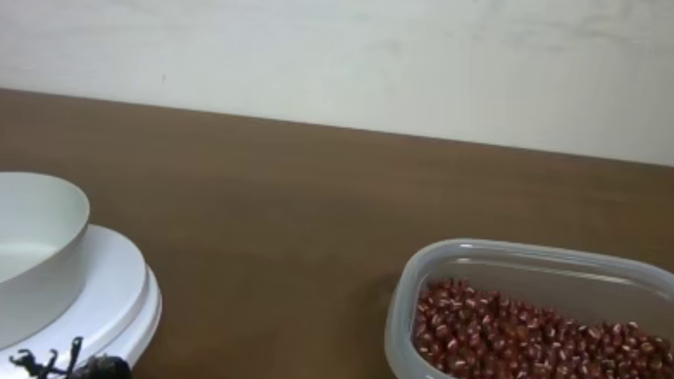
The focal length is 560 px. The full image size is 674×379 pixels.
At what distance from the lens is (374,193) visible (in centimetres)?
50.9

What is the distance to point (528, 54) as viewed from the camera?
21.35 inches

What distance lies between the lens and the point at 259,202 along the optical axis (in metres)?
0.49

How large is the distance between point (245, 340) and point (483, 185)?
0.909 ft

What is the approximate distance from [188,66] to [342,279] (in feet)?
1.20

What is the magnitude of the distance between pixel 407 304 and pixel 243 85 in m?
0.44

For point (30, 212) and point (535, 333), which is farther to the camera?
point (30, 212)

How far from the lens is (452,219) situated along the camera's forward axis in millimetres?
470

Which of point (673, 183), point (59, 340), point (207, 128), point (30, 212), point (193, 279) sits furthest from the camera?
point (207, 128)

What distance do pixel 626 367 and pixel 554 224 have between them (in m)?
0.21

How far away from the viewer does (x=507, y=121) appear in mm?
583

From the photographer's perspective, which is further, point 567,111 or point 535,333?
point 567,111

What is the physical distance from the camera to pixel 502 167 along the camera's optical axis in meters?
0.56

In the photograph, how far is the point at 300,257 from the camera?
42.5 centimetres

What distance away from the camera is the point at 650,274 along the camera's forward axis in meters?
0.29

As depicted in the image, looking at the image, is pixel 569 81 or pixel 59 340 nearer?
pixel 59 340

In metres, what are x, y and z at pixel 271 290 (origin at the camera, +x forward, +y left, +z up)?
(0.393, 0.043, -0.069)

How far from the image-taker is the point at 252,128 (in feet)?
2.08

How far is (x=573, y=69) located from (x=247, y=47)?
34.6 cm

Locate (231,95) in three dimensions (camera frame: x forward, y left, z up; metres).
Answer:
(0.659, 0.117, 0.107)

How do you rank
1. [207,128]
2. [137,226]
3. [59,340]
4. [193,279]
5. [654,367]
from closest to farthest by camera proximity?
1. [654,367]
2. [59,340]
3. [193,279]
4. [137,226]
5. [207,128]

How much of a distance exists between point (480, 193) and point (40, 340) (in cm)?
35.7

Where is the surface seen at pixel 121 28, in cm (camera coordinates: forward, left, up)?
(65.5, 23.6, 17.9)
